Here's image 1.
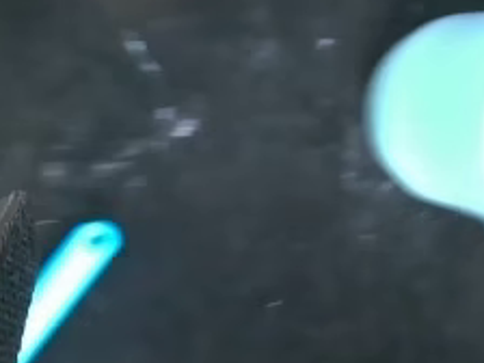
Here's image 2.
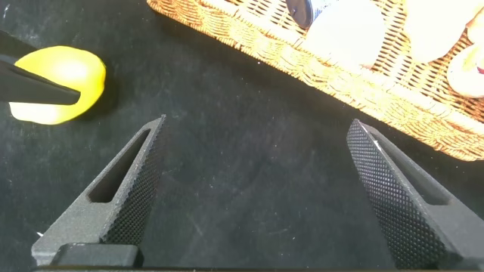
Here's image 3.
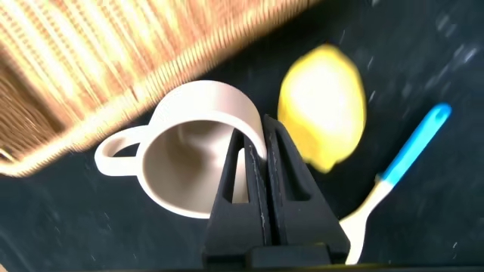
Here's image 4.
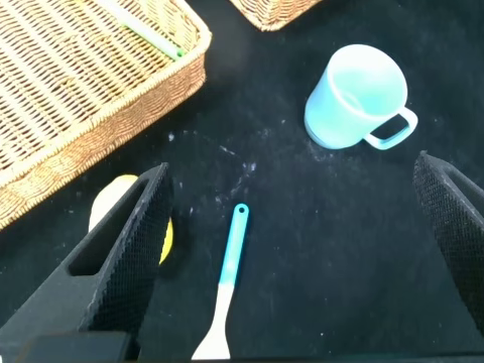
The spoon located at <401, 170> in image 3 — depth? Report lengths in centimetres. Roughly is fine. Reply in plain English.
I'd estimate 21 centimeters.
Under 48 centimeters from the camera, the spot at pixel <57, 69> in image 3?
yes
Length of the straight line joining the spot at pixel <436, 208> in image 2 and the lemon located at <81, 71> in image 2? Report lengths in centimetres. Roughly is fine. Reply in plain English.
27 centimeters
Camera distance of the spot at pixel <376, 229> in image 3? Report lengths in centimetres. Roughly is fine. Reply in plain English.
About 24 centimeters.
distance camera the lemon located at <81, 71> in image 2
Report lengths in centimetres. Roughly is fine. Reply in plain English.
About 23 centimeters.
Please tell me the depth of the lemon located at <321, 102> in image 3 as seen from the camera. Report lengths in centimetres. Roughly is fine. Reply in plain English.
It's 17 centimeters away.
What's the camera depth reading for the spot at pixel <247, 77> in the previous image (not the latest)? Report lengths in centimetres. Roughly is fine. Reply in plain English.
Its depth is about 22 centimeters.
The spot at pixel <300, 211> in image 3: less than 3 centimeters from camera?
no
